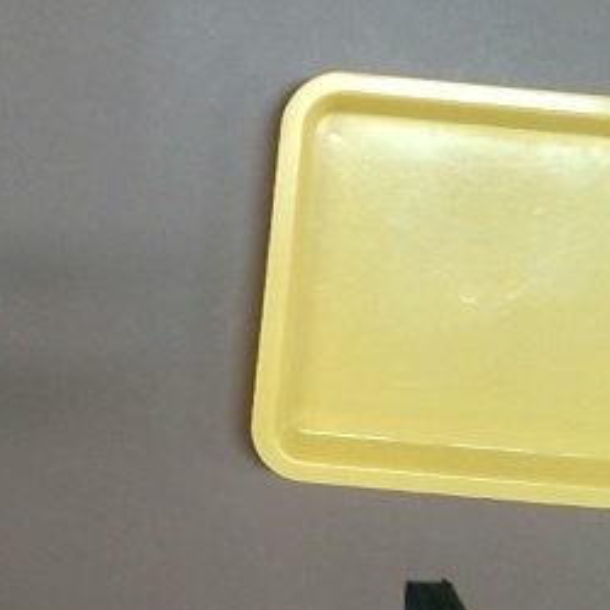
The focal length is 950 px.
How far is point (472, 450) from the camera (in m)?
0.638
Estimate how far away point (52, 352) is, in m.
0.636
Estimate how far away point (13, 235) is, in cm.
62.7
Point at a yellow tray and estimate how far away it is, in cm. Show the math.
Location: (530, 291)
Edges: (511, 499), (549, 91)
Apparent size = √((549 - 511)² + (499 - 91)²) = 410 px
True size ≈ 26.5 cm
Depth = focal length · true size / apparent size = 950 · 26.5 / 410 = 61.4 cm
